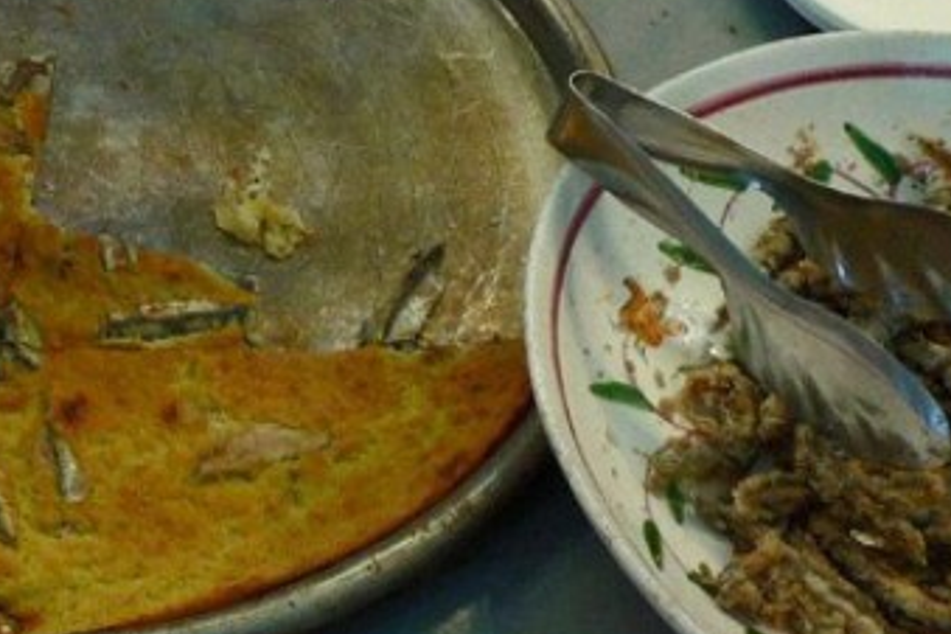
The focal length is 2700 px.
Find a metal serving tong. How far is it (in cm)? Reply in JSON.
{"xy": [756, 304], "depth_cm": 102.9}
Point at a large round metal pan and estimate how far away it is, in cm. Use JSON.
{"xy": [144, 85], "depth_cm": 124.6}
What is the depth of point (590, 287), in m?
1.076
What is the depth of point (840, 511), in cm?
101.2
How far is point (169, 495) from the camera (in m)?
1.096
